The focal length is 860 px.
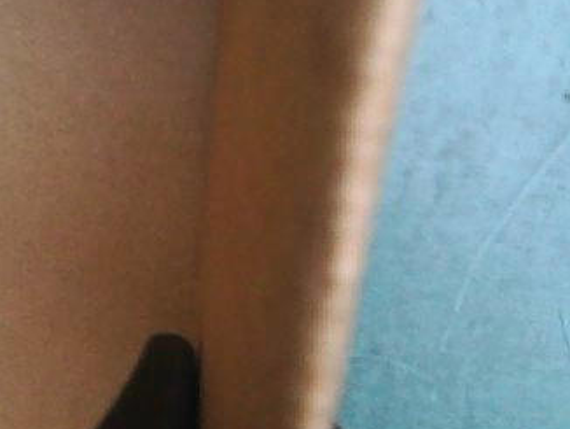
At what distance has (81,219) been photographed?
17.0 centimetres

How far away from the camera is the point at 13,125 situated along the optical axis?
0.16 m

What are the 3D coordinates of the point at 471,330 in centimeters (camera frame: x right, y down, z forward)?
(4.4, 2.7, 21.1)

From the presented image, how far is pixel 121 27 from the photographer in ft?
0.53

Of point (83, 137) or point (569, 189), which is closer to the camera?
point (83, 137)

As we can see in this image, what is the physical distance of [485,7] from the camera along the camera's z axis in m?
0.20

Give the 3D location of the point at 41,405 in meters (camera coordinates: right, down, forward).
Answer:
(-0.051, 0.040, 0.180)

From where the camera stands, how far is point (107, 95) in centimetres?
16.4

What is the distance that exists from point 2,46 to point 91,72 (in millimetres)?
18

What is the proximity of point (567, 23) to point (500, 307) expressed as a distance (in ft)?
0.22

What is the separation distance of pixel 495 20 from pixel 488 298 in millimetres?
65

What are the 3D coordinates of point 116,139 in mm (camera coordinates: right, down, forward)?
(-33, -15, 166)

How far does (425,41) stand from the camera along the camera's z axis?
201 millimetres

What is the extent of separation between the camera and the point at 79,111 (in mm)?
164

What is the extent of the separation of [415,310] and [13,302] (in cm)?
9.3

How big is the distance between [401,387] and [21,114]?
110 mm

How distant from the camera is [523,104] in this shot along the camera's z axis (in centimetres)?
20.4

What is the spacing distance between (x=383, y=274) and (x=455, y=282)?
0.02 metres

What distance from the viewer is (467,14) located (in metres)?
0.20
